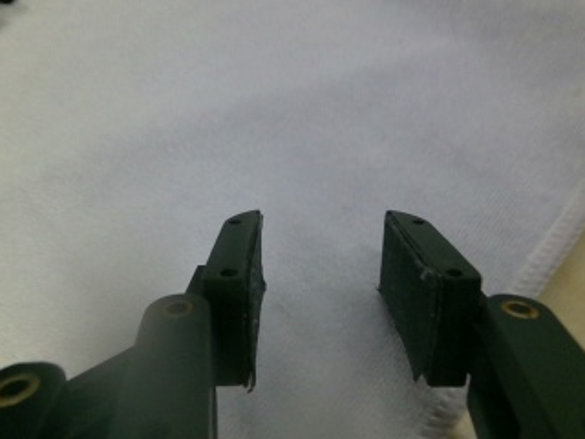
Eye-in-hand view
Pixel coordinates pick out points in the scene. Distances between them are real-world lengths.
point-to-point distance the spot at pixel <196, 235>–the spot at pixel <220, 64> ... 0.094 metres
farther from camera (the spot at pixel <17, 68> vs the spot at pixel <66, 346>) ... the spot at pixel <17, 68>
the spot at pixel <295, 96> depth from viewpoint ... 0.161 metres
